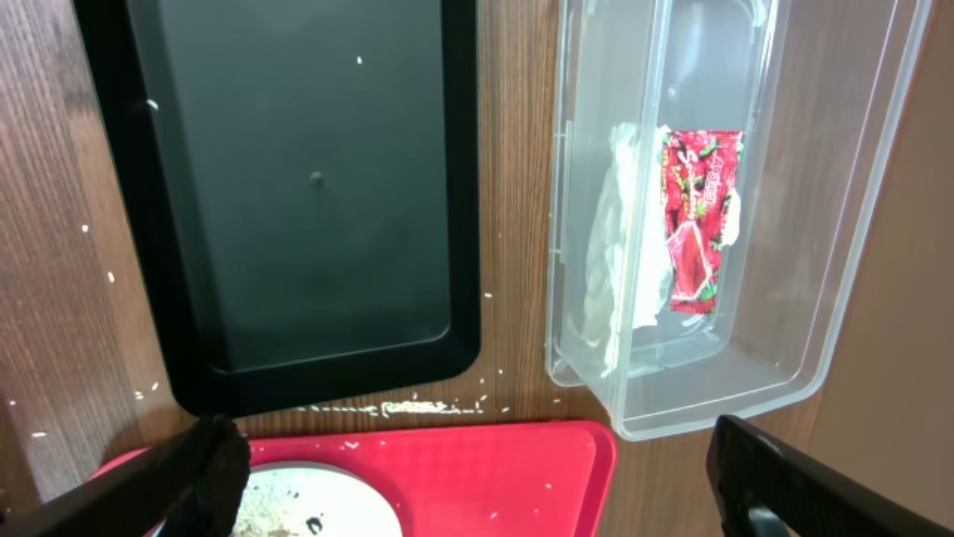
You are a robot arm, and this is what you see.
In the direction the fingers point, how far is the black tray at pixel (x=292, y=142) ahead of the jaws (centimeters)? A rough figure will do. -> 22 cm
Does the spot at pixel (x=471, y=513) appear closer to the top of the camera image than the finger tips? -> no
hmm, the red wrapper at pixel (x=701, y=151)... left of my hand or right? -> right
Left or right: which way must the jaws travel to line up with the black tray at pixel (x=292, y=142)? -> left
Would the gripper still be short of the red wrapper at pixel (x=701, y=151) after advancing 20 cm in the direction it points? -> yes
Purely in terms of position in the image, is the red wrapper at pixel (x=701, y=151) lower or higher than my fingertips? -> higher
